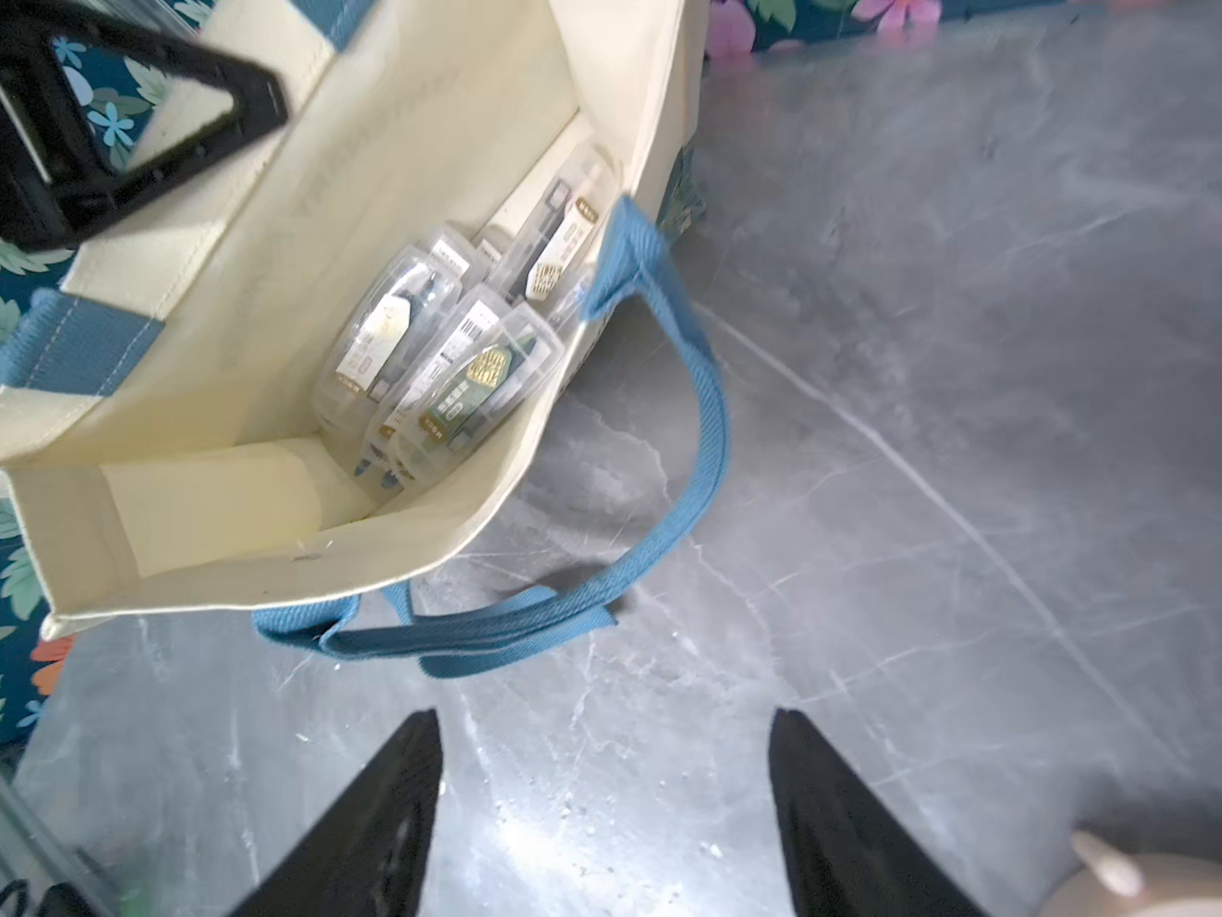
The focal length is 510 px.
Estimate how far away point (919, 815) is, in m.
0.23
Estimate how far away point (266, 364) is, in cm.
28.3
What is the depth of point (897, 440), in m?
0.28
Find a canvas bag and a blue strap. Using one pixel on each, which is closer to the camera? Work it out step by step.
Canvas bag: at (156, 456), depth ≈ 25.9 cm
Blue strap: at (74, 348), depth ≈ 18.9 cm
Comparison: 18.9 < 25.9
Answer: blue strap
